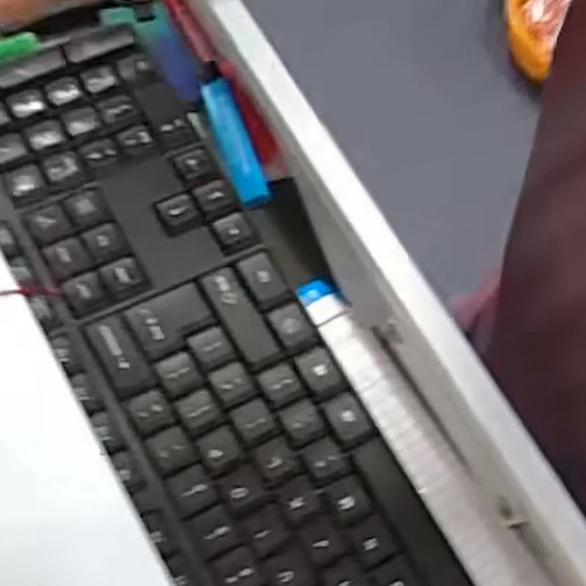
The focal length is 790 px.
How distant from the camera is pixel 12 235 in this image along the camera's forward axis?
1.111 ft

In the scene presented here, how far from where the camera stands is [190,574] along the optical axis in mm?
292

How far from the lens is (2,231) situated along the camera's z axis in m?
0.338

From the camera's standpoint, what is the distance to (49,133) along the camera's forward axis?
0.367 meters

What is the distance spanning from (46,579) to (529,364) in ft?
0.824

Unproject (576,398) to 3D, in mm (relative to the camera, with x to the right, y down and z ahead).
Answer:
(121, 48, 364)

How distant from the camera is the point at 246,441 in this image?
324 mm

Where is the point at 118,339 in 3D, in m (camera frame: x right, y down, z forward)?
(-0.075, 0.020, 0.330)

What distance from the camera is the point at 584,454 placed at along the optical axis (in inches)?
14.54

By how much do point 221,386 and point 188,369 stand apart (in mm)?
16

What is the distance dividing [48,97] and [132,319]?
0.118m

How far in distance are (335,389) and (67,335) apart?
0.118 m

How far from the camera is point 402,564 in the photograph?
318 millimetres

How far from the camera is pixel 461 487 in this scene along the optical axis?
0.363m

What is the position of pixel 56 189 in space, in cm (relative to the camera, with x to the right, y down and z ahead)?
(-10.8, -4.6, 35.5)

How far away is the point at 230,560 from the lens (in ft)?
0.982
